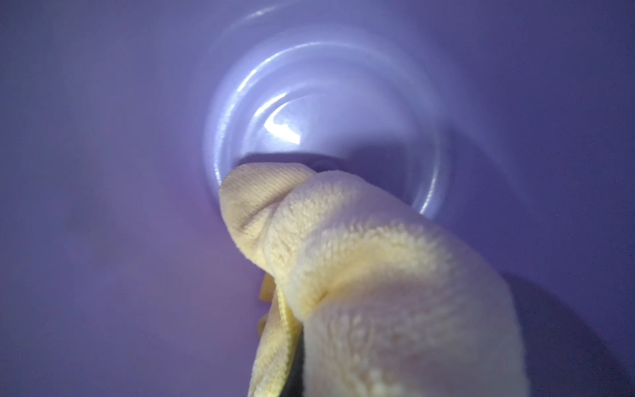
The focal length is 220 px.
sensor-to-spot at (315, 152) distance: 144 mm
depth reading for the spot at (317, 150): 144 mm
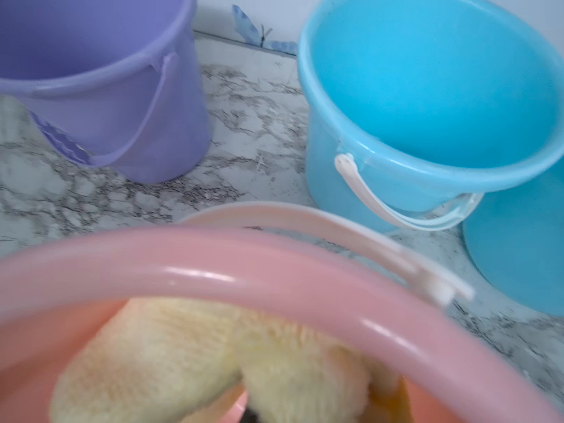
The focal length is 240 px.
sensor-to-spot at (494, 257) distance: 269 mm
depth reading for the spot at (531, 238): 227 mm
